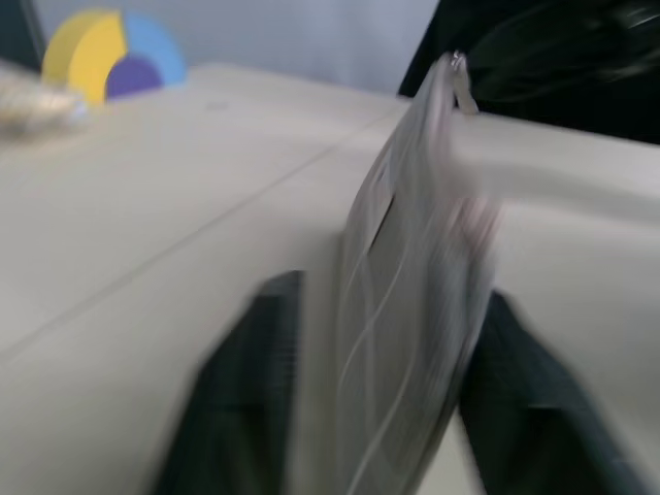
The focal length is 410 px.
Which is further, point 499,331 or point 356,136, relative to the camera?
point 356,136

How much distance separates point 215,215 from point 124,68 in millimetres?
369

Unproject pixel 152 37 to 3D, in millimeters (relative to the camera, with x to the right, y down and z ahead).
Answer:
(-247, -294, 564)

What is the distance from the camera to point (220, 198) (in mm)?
323

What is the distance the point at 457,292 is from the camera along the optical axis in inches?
2.69

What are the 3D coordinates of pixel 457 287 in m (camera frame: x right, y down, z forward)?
(0.022, 0.007, 0.069)

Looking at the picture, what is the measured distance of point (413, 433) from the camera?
0.228ft

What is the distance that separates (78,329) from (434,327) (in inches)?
7.70

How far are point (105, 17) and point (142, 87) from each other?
0.302ft

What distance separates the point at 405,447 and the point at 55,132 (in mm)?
485

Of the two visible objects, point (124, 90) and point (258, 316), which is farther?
point (124, 90)

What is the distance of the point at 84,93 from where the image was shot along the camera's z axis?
494 mm

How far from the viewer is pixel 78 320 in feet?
0.674

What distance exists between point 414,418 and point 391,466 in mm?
12

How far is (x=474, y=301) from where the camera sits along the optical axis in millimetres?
67

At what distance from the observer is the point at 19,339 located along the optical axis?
0.192 m

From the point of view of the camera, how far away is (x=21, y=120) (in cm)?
37.3

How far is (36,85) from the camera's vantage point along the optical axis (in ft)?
1.225

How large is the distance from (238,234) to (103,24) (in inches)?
16.12

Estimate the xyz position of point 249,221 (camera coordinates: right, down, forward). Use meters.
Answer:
(-0.058, -0.020, 0.297)
